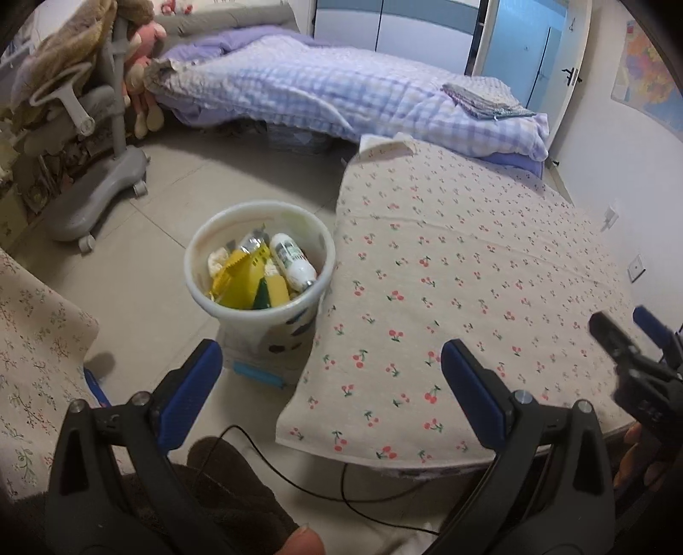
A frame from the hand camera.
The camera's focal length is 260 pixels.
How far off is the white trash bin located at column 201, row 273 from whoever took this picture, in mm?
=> About 312 millimeters.
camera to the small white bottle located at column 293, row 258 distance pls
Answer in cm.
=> About 33.7 centimeters.
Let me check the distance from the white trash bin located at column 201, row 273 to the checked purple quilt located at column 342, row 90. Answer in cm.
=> About 61.2 centimeters.
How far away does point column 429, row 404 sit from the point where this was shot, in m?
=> About 0.196 meters.
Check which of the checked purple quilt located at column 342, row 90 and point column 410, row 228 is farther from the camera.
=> The checked purple quilt located at column 342, row 90.
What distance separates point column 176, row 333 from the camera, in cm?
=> About 52.6 centimeters.
